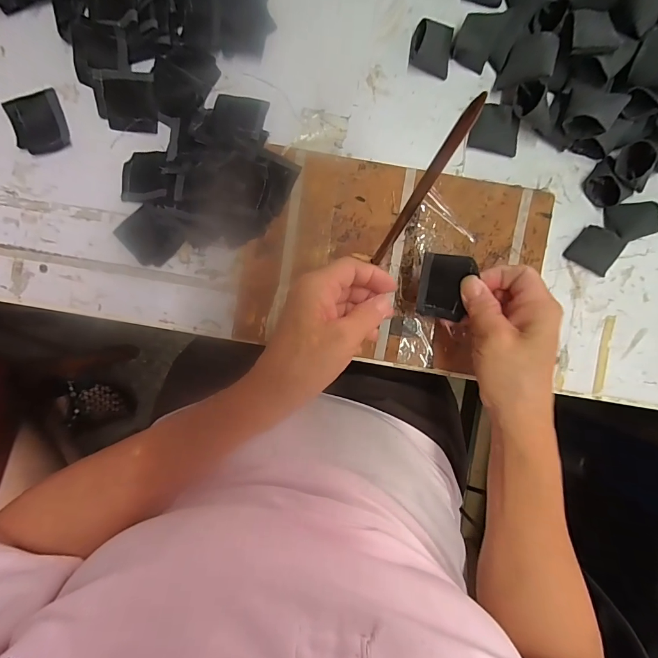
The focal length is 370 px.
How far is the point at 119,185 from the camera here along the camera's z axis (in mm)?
345

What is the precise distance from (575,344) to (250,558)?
0.34 m

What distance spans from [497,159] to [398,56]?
134mm

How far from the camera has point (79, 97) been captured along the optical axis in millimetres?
345

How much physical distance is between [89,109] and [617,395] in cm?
56.7

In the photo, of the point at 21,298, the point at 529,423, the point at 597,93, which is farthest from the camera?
the point at 21,298

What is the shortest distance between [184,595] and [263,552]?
0.04 metres

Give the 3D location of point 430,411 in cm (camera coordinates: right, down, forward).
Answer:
(11.7, 9.5, 42.7)

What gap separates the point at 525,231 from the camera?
34.2 cm

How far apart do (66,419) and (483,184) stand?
91.0 cm

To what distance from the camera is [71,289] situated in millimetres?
350

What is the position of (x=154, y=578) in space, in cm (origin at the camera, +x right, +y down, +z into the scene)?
(-8.2, 11.7, 17.2)

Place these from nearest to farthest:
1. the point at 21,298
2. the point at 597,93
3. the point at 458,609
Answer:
1. the point at 458,609
2. the point at 597,93
3. the point at 21,298

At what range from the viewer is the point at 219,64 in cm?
34.0

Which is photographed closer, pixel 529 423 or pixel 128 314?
pixel 529 423

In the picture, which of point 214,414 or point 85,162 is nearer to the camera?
point 214,414

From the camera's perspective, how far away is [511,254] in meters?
0.34

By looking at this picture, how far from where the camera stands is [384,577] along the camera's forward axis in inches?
8.03

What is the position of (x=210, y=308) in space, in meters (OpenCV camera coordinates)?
(-0.113, -0.020, 0.353)

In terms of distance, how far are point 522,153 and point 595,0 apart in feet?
0.38

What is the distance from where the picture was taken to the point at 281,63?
346 mm

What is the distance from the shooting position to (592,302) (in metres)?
0.36

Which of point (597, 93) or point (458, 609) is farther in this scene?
point (597, 93)
